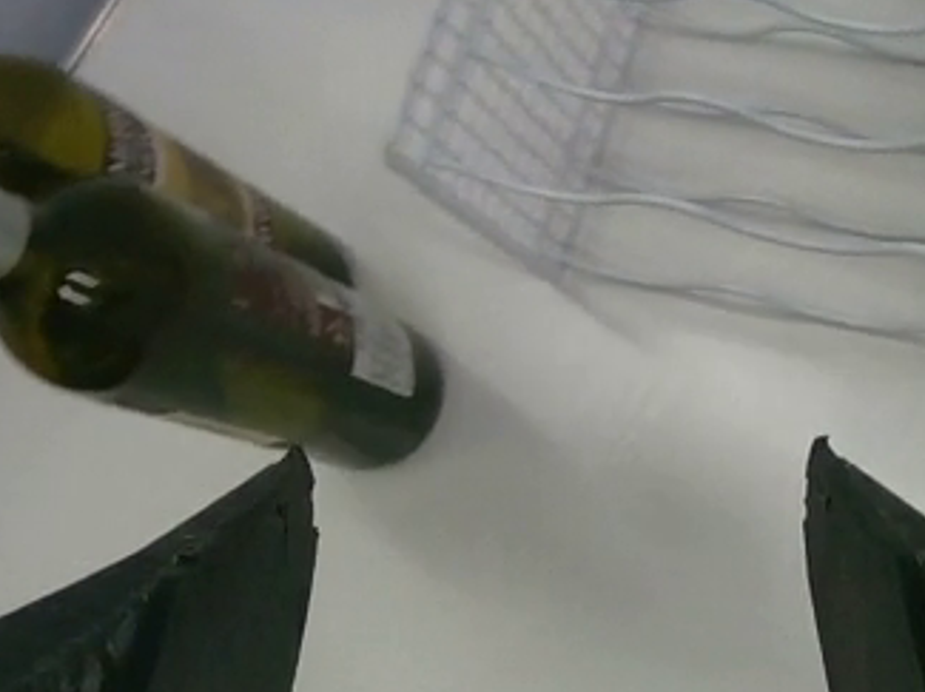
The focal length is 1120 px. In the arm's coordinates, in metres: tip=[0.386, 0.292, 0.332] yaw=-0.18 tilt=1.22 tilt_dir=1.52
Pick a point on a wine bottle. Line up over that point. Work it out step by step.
Wine bottle: pixel (129, 300)
Going straight down, the gripper lands at: (858, 631)
Gap right in the image ≈ -0.187 m
Gap up in the image ≈ 0.091 m
Image right, in the arm's axes = (cos(yaw), sin(yaw)) = (cos(-0.18), sin(-0.18)) = (0.984, -0.179)
Image up, in the arm's axes = (-sin(yaw), cos(yaw)) = (0.179, 0.984)
Move = gap right * image right + gap up * image up = -0.187 * (0.984, -0.179) + 0.091 * (0.179, 0.984) = (-0.168, 0.123) m
Target = tip + move = (0.386, 0.292) + (-0.168, 0.123) = (0.218, 0.415) m
Distance to move = sqrt((-0.168)^2 + 0.123^2) = 0.208 m
Lined up already (within 0.02 m)? 0.208 >= 0.02, so no
